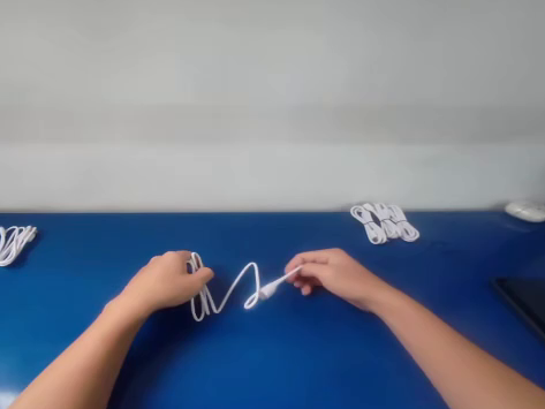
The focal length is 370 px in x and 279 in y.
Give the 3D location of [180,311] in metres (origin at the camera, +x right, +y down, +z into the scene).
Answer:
(-0.108, 0.166, 0.416)

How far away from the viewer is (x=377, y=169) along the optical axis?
0.644 m

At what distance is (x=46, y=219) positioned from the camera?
0.522 metres

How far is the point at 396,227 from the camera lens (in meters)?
0.633

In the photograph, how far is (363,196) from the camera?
0.674m

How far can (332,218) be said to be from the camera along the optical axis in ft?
2.114

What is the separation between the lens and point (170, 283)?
0.370m

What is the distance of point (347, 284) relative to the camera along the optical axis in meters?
0.414

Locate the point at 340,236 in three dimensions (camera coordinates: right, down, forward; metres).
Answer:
(0.096, 0.065, 0.595)

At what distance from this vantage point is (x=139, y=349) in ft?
1.233

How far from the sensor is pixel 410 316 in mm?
405
